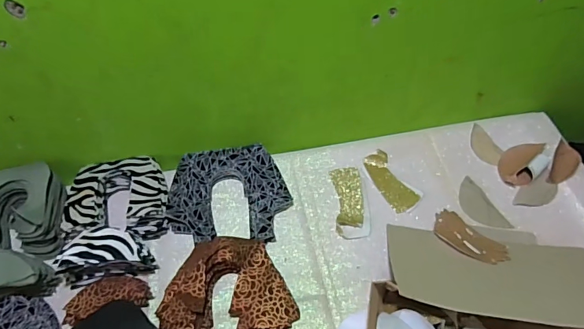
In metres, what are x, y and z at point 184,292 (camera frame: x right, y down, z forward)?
(-0.155, 0.183, 0.584)

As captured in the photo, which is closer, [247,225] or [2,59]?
[2,59]

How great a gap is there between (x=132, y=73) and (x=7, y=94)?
6.86 inches

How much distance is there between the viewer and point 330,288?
62.0 cm

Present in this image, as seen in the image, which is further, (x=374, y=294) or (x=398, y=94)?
(x=398, y=94)

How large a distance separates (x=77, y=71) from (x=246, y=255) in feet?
1.166

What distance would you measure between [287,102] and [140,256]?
327mm

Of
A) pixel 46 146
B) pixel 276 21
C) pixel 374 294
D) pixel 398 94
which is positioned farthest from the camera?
pixel 398 94

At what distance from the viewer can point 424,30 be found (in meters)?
0.626

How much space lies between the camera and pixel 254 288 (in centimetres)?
58.9

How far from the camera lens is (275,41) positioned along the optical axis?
0.579 meters

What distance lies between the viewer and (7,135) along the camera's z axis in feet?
2.076

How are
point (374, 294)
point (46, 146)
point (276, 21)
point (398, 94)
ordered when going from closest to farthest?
point (374, 294) < point (276, 21) < point (46, 146) < point (398, 94)

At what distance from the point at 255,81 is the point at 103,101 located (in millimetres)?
237

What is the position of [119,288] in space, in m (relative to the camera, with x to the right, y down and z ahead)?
(-0.255, 0.183, 0.602)

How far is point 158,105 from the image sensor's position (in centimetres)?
66.4

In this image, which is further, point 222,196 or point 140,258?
point 222,196

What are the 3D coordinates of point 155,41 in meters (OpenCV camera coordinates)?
(-0.186, -0.168, 0.555)

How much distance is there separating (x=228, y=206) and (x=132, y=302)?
216 millimetres

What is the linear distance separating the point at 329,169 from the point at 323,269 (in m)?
0.197

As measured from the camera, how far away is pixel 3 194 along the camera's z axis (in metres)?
0.674

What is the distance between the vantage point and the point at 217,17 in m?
0.535

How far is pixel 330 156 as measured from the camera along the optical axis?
77.6cm
